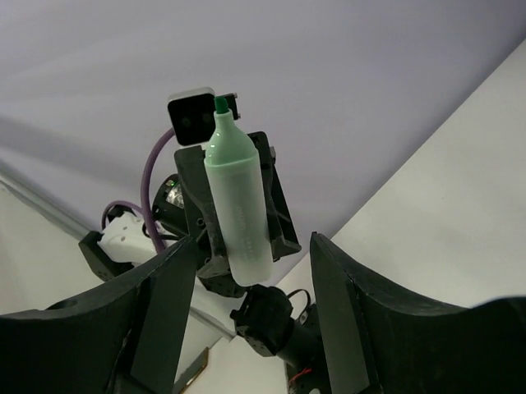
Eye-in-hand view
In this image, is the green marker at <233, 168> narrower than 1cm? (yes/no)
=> No.
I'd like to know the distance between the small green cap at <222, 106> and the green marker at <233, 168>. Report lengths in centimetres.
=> 2.7
